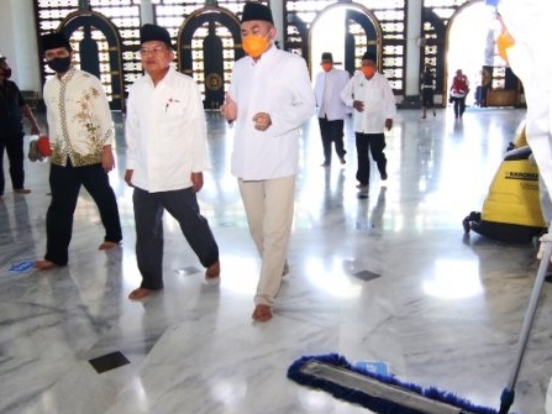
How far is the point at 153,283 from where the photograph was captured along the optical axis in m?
3.41

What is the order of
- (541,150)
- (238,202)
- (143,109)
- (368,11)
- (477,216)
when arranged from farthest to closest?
(368,11) → (238,202) → (477,216) → (143,109) → (541,150)

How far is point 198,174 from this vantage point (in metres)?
3.34

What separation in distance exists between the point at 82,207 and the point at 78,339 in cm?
296

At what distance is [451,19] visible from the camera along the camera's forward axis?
596 inches

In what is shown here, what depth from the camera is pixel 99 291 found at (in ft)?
11.4

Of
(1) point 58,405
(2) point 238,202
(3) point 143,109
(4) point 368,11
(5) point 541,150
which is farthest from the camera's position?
(4) point 368,11

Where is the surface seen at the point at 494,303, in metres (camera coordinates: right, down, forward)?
(1.22, 0.54, 3.08)

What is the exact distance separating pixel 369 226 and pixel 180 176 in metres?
1.91

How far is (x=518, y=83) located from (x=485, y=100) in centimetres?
103

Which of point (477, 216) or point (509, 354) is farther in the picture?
point (477, 216)

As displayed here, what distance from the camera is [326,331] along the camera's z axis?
283 cm

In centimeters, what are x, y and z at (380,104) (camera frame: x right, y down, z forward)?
(111, -108, 581)

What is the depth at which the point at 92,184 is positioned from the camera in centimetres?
395

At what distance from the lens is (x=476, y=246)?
403 centimetres

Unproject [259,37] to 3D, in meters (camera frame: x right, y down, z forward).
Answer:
(-0.08, -0.89, 2.92)

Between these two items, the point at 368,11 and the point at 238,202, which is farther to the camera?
the point at 368,11

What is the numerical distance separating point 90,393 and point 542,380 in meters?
1.88

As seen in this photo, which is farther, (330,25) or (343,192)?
(330,25)

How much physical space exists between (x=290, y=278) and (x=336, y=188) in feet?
8.72

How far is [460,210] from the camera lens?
5.01 m

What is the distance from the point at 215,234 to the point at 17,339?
1886 mm

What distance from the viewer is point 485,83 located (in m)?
16.0
